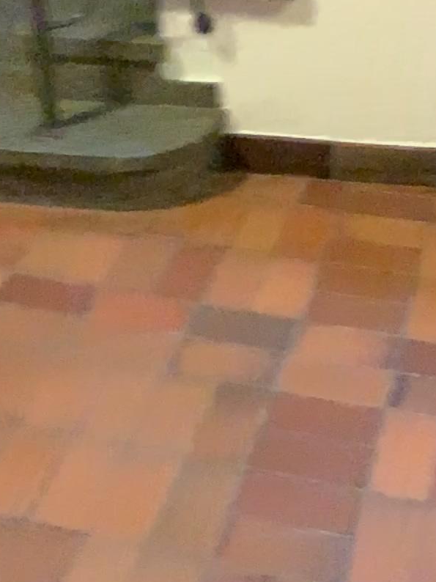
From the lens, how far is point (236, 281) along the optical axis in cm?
236

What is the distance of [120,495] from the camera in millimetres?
1899

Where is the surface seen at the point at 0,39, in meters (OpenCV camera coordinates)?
(-0.55, -0.63, 2.92)

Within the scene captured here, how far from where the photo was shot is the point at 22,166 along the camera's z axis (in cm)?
256

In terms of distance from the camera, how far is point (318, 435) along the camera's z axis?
2.00 m

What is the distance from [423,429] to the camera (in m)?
2.00

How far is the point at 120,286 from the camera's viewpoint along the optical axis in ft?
7.73

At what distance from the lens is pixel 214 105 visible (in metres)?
2.61

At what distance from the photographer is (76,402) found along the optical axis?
2082 mm

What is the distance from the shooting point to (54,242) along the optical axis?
248 cm

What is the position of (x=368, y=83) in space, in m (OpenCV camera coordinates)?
(0.33, -0.46, 2.55)
